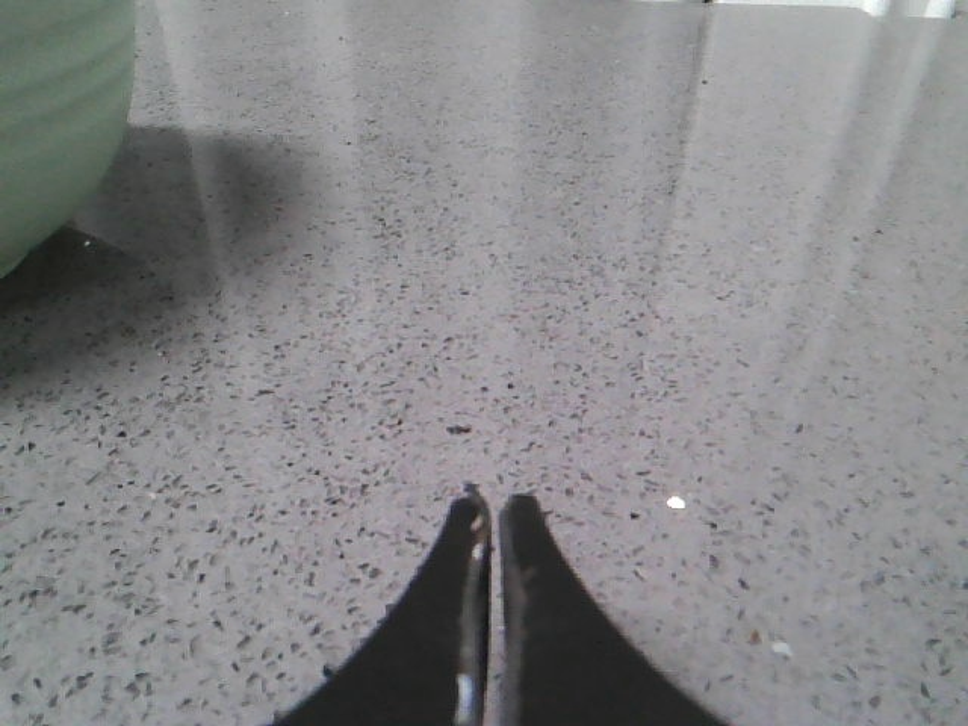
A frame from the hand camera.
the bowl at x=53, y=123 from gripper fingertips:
16.2 centimeters.
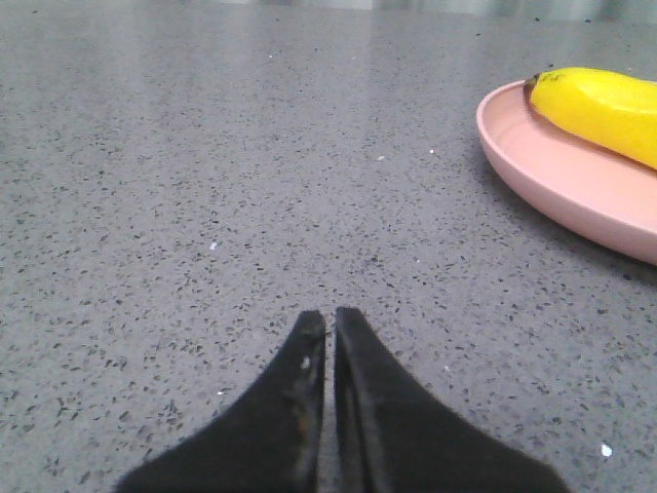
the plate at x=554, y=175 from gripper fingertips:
21.2 centimeters.
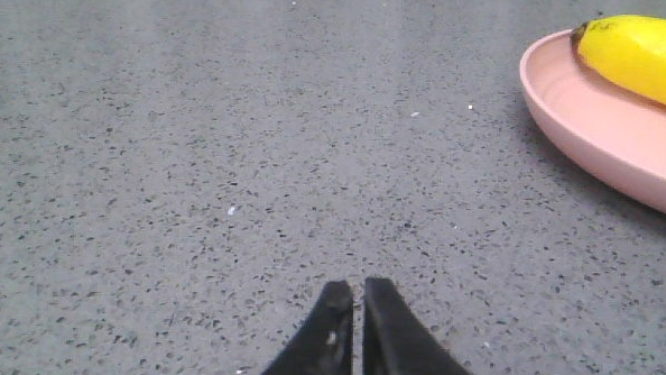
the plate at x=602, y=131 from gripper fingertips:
21.2 centimeters.
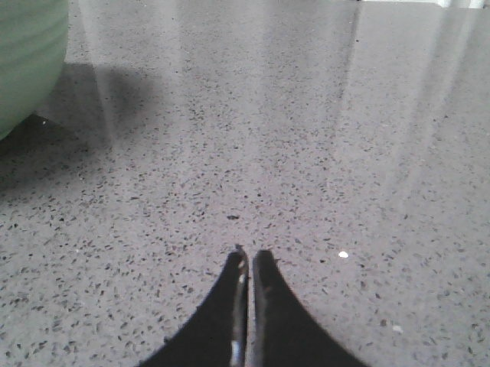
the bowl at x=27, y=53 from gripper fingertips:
16.2 centimeters.
